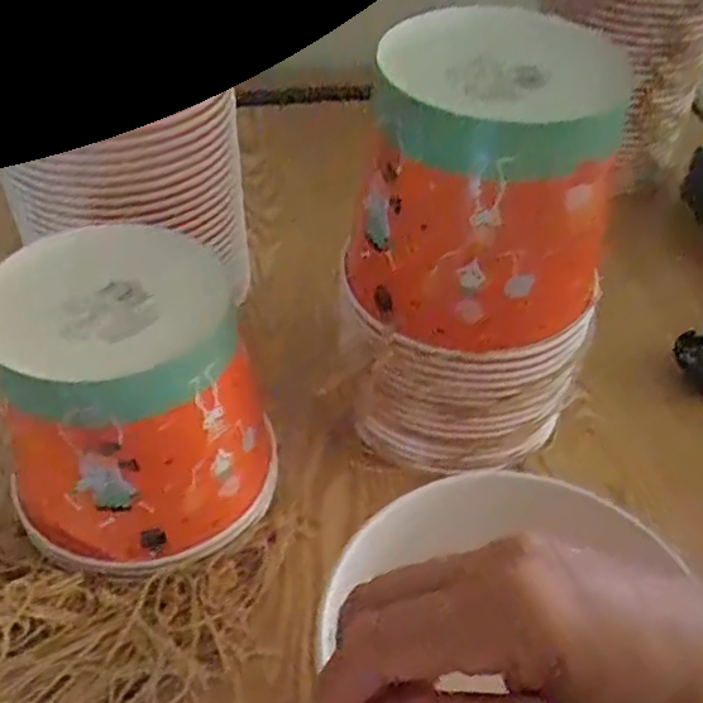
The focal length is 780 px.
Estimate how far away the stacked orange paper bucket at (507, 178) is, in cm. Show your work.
Endpoints: (518, 6), (466, 353)
Real size ≈ 19.9 cm
Apparent size = √((518 − 466)² + (353 − 6)²) = 351 px
Depth = focal length × real size ÷ apparent size = 780 × 19.9 ÷ 351 = 44.2 cm
